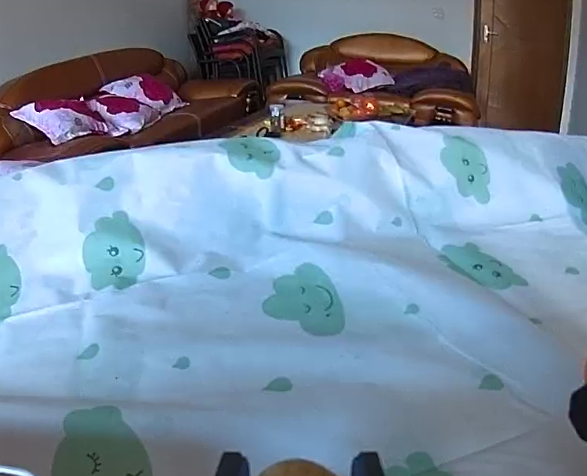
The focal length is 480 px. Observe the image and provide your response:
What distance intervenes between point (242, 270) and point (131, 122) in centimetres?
246.2

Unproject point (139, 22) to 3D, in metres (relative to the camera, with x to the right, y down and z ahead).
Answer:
(-1.235, -1.838, 3.539)

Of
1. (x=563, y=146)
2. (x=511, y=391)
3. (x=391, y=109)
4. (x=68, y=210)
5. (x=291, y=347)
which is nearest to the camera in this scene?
(x=511, y=391)

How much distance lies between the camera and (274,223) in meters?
0.339

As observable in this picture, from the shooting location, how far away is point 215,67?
3.954 meters

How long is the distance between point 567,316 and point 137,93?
9.698 feet

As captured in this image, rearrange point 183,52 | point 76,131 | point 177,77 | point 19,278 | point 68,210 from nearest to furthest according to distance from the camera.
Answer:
point 19,278
point 68,210
point 76,131
point 177,77
point 183,52

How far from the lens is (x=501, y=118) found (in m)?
3.977

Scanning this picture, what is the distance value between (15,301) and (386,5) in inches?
167.99

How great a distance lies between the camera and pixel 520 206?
0.379 metres

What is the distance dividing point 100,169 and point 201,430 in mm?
227

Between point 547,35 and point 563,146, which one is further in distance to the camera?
point 547,35

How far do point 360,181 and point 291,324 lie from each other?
5.61 inches

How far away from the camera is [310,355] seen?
22.7cm

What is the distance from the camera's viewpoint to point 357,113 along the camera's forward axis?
2118 mm

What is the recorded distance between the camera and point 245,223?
0.335m

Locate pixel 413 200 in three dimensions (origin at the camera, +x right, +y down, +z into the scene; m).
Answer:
(0.091, -0.031, 0.360)

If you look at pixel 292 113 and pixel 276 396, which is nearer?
pixel 276 396

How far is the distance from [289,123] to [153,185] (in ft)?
5.920

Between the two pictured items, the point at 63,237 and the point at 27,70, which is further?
the point at 27,70

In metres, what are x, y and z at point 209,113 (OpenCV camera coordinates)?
(-0.523, -0.805, 2.958)

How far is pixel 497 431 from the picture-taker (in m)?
0.177

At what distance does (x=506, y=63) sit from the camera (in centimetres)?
378.5
